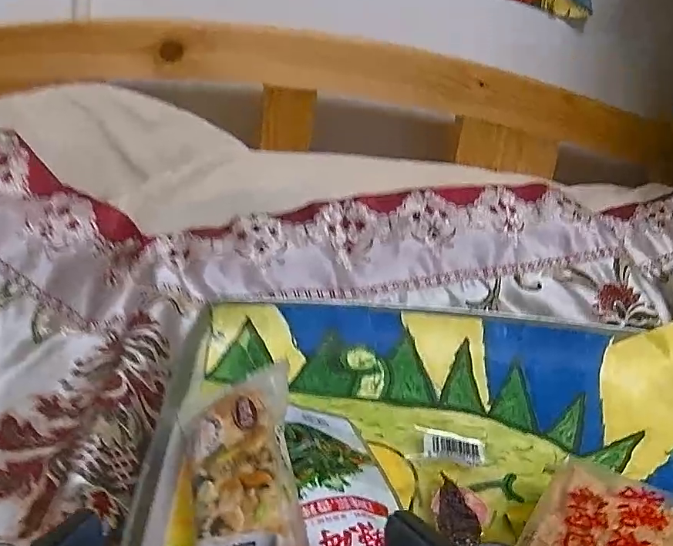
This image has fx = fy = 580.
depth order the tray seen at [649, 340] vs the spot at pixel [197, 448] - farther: The tray seen at [649, 340].
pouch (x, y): [341, 525]
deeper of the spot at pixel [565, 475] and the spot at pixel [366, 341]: The spot at pixel [366, 341].
